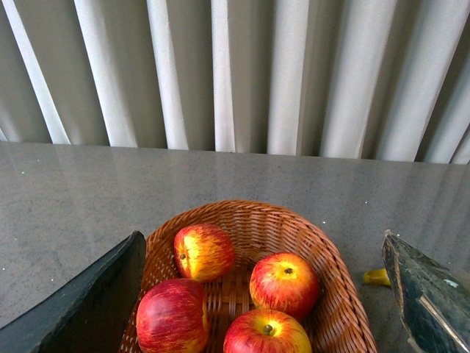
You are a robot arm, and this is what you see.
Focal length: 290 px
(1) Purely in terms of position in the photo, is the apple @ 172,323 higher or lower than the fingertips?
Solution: The apple @ 172,323 is lower in the photo.
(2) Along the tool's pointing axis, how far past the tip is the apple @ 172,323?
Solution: The gripper's remaining advance to be level with the apple @ 172,323 is 6.9 cm.
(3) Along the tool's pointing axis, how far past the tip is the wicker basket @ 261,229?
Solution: The gripper's remaining advance to be level with the wicker basket @ 261,229 is 23.5 cm.
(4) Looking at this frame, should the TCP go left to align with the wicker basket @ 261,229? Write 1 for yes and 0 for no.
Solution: 0
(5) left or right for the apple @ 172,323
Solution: The apple @ 172,323 lies to the gripper's left.
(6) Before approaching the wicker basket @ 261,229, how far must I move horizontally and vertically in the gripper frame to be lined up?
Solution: Aligning the claw with the wicker basket @ 261,229 in gripper coordinates takes 2.9 cm right and 18.7 cm down.
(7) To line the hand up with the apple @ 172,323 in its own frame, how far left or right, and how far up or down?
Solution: Aligning the claw with the apple @ 172,323 in the gripper's frame takes 5.9 cm left and 14.9 cm down.
